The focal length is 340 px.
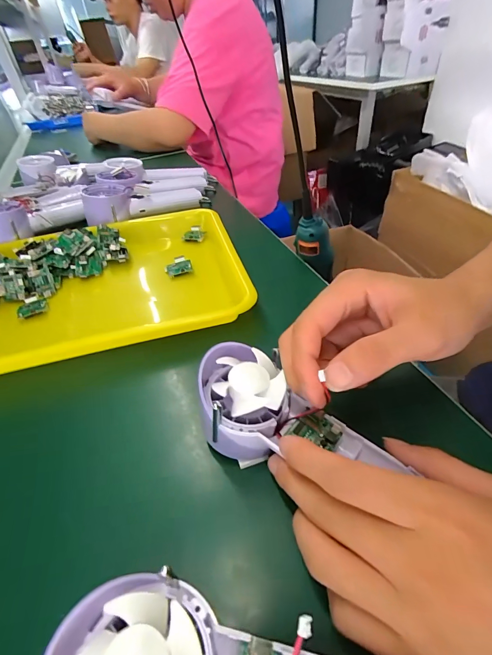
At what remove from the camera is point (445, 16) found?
1132mm

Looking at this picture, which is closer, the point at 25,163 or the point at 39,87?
the point at 25,163

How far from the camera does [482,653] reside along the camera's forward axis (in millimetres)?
124

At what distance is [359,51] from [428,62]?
10.58 inches

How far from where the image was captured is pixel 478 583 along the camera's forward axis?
0.416ft

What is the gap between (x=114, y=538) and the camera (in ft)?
1.599

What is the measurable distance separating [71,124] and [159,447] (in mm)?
1117

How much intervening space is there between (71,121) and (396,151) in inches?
45.85

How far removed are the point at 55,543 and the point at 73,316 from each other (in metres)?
0.331

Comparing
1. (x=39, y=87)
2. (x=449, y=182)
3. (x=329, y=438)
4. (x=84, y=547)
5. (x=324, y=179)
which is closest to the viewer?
(x=329, y=438)

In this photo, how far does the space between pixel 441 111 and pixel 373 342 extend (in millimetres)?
1580

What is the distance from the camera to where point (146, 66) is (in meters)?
1.732

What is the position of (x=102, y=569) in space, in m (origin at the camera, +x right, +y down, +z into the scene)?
(-0.196, 0.331, 0.458)

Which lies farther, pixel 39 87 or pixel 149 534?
pixel 39 87

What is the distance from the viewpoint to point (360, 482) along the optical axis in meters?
0.154

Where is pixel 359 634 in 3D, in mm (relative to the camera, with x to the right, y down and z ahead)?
(49, 132, 145)

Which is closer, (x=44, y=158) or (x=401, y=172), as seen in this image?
(x=44, y=158)

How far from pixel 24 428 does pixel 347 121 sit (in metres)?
2.378

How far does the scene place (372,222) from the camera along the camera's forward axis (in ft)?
4.389

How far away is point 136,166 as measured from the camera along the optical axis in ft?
1.875

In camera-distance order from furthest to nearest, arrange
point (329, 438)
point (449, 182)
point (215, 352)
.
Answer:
point (449, 182), point (215, 352), point (329, 438)

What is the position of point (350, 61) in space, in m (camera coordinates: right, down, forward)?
(0.424, -1.077, 1.358)

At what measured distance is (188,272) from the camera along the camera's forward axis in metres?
0.401
